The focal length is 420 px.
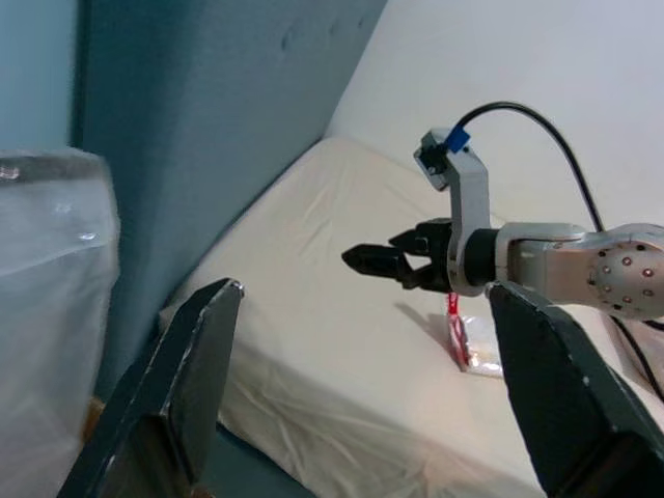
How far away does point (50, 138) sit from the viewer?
35.1cm

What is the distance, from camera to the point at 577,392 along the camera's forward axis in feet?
0.235

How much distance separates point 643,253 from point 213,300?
9.77 inches

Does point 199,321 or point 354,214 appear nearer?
point 199,321

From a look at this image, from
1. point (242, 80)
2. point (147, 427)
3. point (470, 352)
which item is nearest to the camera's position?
point (147, 427)

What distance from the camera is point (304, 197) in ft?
2.763

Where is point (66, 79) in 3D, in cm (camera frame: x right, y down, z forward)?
(-21.6, -13.7, 33.8)

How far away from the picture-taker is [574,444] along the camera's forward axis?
0.071m

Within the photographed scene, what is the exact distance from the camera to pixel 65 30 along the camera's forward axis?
31.8cm

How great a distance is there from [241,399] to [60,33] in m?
0.445

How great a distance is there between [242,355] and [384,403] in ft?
0.624

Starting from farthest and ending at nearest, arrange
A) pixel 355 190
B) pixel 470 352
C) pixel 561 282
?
pixel 355 190
pixel 470 352
pixel 561 282

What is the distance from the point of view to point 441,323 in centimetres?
68.1

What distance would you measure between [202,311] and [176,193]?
36.5 cm

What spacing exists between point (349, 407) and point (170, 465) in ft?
1.587

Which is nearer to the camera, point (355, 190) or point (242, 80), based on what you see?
point (242, 80)

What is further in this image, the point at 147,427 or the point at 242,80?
the point at 242,80

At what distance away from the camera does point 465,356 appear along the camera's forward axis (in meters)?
0.633

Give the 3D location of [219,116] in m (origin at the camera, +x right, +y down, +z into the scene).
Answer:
(-0.116, -0.133, 0.423)

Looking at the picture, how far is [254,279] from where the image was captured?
2.043 feet

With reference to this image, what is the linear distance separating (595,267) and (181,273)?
0.471 metres

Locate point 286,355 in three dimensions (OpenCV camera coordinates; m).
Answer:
(-0.061, 0.137, 0.542)

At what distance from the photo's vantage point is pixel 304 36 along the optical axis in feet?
1.788
